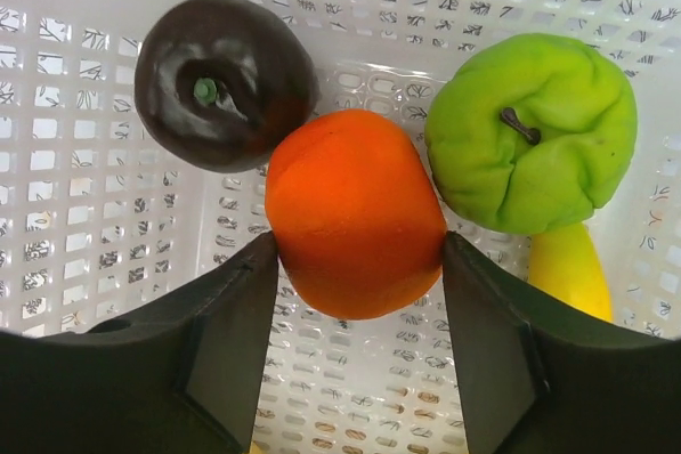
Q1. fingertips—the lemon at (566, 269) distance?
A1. about 8.2 cm

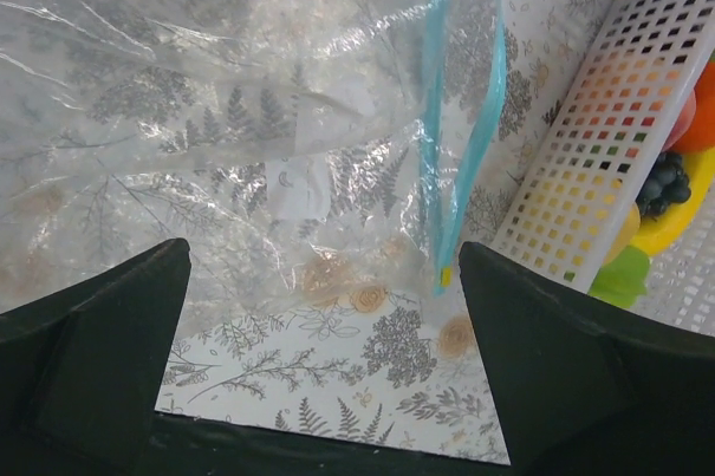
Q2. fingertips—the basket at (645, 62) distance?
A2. about 27.5 cm

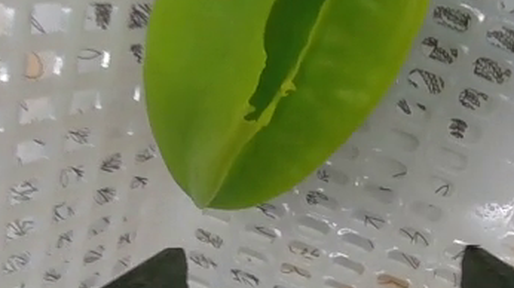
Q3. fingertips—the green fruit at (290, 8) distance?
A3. about 6.4 cm

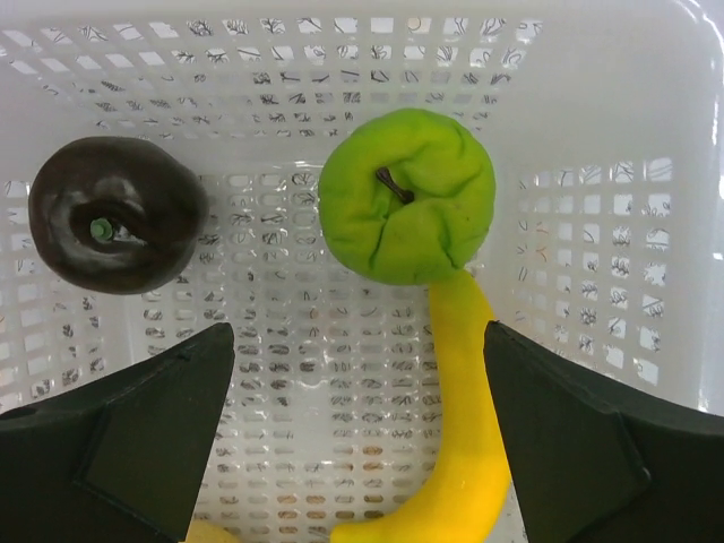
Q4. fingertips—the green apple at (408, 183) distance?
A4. about 5.3 cm

